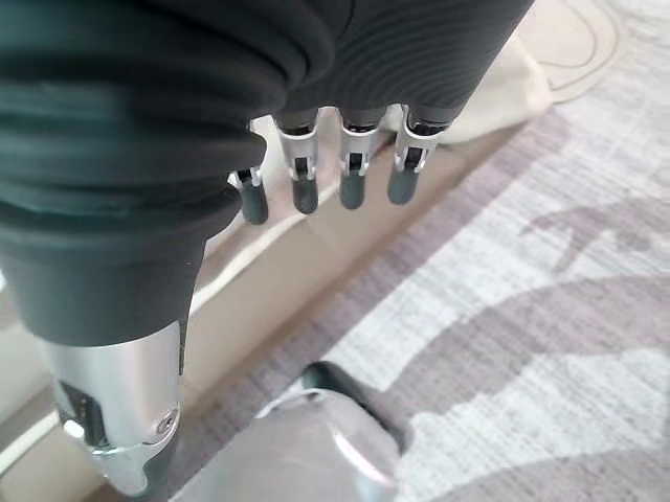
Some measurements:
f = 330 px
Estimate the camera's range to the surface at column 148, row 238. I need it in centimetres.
About 5.3 centimetres from the camera.

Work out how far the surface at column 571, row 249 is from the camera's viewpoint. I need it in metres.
About 0.622 metres from the camera.

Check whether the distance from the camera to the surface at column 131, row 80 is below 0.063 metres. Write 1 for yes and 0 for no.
1

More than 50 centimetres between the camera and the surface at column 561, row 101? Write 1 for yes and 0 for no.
1

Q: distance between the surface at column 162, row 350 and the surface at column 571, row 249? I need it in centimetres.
That's roughly 75.3 centimetres.

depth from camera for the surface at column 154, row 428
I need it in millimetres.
The surface at column 154, row 428 sits about 74 millimetres away.

